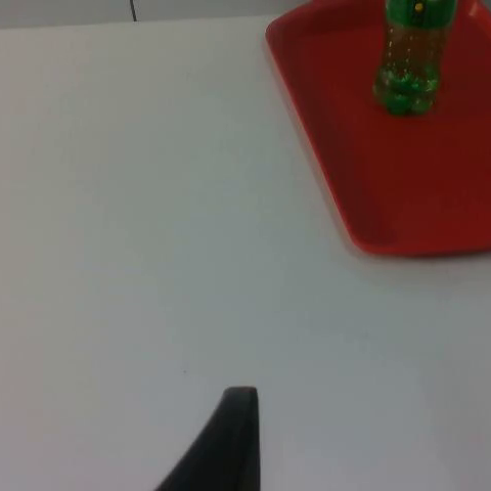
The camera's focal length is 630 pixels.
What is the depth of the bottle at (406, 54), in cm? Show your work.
Actual span ~ 5.0 cm
Edge pixels: (384, 52), (440, 59)
Apparent span = sqrt((440 - 384)**2 + (59 - 52)**2) = 56 px
Distance from the camera = focal length * actual span / apparent span = 630 * 5.0 / 56 = 56.2 cm
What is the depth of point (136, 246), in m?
0.51
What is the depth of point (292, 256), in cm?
50.5
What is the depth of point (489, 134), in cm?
59.6
